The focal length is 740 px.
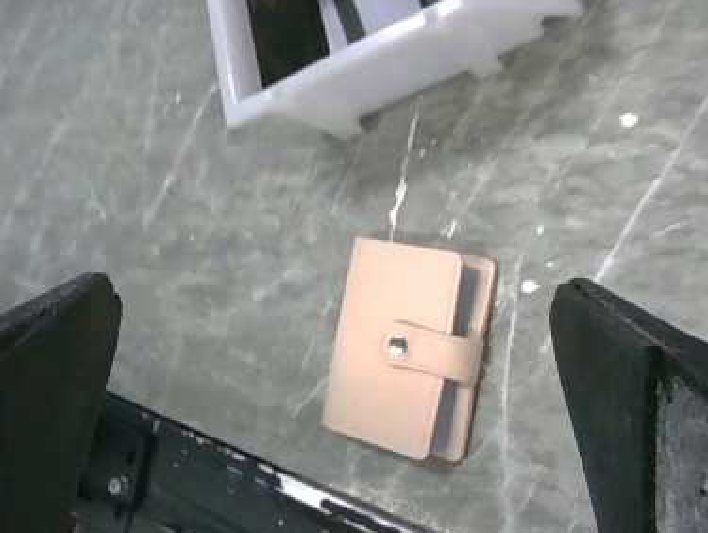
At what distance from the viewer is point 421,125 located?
41.4 centimetres

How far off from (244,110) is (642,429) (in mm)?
310

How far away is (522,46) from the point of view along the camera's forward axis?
15.21 inches

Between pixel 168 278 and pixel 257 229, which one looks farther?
pixel 168 278

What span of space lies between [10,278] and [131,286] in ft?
0.47

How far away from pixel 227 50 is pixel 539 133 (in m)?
0.17

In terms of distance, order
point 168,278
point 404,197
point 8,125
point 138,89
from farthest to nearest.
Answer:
point 8,125 > point 138,89 > point 168,278 > point 404,197

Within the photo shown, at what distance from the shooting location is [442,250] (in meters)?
0.40

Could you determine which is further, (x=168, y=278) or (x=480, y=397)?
(x=168, y=278)

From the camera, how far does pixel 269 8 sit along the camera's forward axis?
41.6cm

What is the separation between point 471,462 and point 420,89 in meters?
0.20

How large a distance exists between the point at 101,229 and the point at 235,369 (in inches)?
6.50

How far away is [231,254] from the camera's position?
0.48m

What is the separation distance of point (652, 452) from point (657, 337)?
0.053 feet

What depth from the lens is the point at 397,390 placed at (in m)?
0.39

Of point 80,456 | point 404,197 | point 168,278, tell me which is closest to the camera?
point 80,456

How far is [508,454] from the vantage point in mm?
373

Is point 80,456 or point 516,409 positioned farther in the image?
point 516,409

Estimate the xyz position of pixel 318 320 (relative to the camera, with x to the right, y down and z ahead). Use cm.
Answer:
(-2.1, 3.1, 44.0)

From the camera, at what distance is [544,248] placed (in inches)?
14.63

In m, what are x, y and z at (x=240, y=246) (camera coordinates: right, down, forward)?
(-0.072, -0.013, 0.476)

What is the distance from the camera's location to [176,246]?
50.5cm

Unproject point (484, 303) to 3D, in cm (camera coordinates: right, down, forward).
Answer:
(6.7, 1.8, 38.3)
